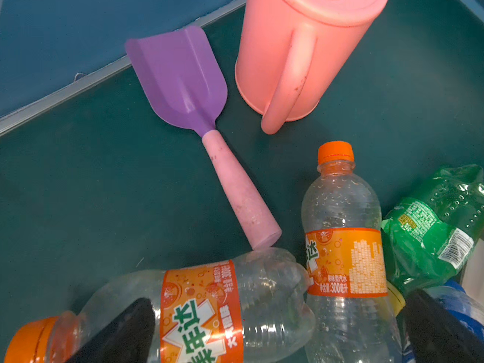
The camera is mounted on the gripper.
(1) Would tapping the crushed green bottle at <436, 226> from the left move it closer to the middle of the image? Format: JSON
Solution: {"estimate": "no"}
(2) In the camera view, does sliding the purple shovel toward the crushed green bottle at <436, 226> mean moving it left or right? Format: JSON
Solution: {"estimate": "right"}
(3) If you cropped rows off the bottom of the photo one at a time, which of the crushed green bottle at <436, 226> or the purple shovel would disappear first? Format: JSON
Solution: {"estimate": "the crushed green bottle"}
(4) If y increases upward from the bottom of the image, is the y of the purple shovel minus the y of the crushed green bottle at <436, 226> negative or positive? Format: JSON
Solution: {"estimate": "positive"}
